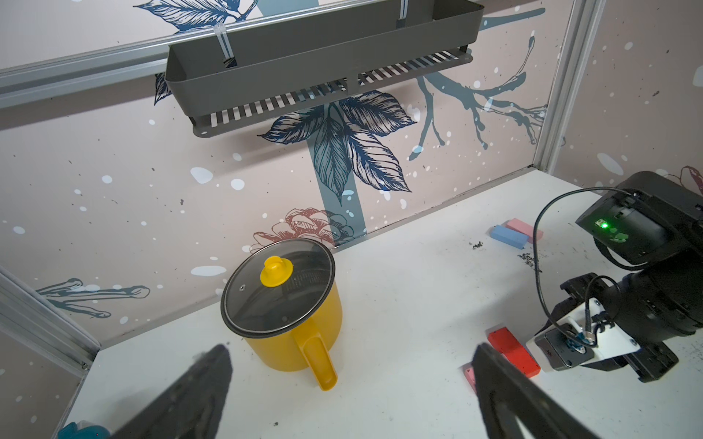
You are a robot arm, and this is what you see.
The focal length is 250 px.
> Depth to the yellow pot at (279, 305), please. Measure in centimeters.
33.2 centimeters
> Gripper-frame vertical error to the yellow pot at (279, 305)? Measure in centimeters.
Down 16.4 centimeters
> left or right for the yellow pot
Left
